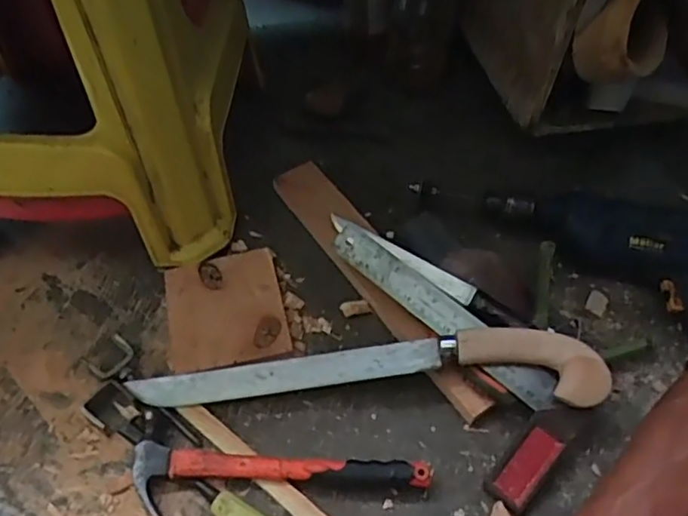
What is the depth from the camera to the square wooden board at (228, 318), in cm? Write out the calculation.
Edge pixels: (167, 323), (282, 299)
Physical span across the view ≈ 12.4 cm
Span in pixels = sqrt((282 - 167)^2 + (323 - 299)^2) = 117 px
Focal length ≈ 600 px
Depth = focal length * physical span / span in pixels = 600 * 12.4 / 117 = 63.6 cm
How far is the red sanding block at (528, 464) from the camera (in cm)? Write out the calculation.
Edge pixels: (550, 434), (504, 502)
Physical span across the view ≈ 7.5 cm
Span in pixels = sqrt((550 - 504)^2 + (502 - 434)^2) = 82 px
Depth = focal length * physical span / span in pixels = 600 * 7.5 / 82 = 54.9 cm
